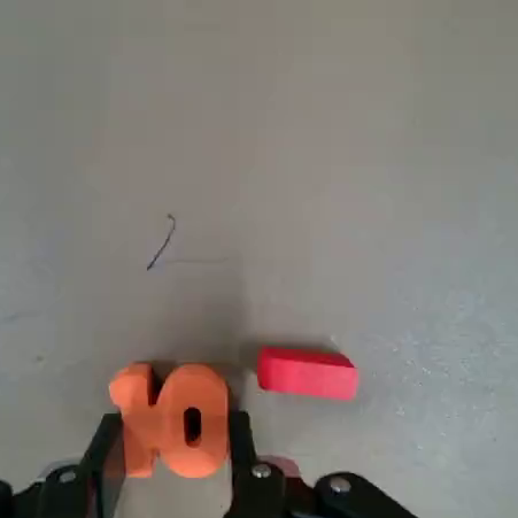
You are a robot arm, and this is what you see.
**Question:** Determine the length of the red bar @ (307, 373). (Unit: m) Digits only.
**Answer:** 0.032

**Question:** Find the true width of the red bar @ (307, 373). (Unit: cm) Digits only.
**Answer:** 1.4

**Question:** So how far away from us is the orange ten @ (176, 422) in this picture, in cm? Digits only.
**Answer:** 14.8

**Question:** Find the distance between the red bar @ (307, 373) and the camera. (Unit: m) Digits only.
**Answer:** 0.144

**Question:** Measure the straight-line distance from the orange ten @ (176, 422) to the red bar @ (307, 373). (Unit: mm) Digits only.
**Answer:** 46

